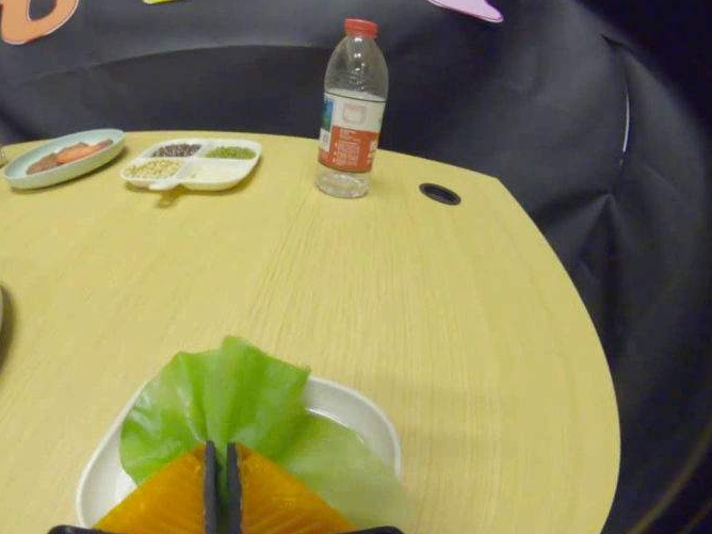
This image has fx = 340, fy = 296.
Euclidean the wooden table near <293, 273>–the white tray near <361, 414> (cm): 14
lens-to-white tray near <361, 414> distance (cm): 16
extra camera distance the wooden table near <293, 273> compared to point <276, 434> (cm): 13
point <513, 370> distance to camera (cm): 22
